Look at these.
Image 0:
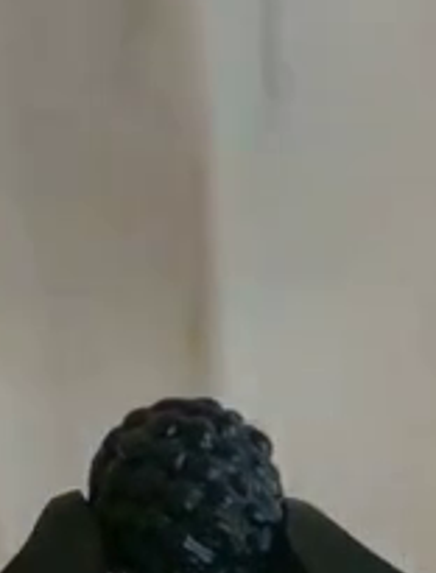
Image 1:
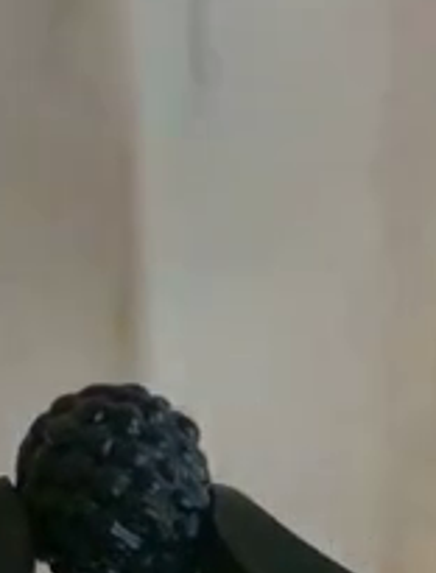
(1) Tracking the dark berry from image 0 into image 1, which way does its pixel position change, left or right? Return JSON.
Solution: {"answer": "left"}
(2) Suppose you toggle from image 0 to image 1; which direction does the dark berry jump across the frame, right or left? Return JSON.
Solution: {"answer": "left"}
